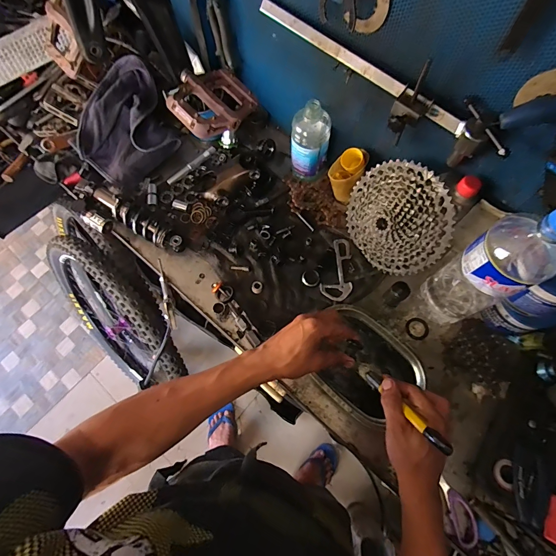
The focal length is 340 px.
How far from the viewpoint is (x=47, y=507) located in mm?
265

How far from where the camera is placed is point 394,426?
0.427 m

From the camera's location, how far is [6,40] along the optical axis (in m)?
0.637

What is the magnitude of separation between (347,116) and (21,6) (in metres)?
0.801

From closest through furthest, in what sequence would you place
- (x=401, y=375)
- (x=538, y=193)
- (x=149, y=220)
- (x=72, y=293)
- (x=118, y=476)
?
1. (x=118, y=476)
2. (x=538, y=193)
3. (x=401, y=375)
4. (x=149, y=220)
5. (x=72, y=293)

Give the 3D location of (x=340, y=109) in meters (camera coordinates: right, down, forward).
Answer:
(0.113, -0.304, 0.604)

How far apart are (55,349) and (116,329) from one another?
507 mm

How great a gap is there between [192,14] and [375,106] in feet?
1.380

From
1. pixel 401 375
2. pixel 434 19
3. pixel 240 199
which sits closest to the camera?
pixel 434 19

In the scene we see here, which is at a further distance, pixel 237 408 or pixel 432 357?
pixel 237 408

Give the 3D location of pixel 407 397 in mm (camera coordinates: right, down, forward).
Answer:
(171, 159, 444)

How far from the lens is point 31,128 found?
741 millimetres

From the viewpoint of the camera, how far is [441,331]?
61.5 centimetres

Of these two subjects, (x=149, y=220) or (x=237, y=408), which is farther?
(x=237, y=408)

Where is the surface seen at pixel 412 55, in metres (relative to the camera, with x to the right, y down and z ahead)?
(0.183, -0.303, 0.456)

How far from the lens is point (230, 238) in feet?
2.225

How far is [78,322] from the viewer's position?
1477 mm

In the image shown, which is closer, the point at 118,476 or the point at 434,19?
the point at 118,476

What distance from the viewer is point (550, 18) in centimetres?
33.7

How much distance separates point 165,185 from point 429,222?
528 mm

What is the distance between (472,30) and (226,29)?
0.456 meters

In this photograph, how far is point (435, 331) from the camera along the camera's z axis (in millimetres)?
612

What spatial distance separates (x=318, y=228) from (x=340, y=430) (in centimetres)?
37.3
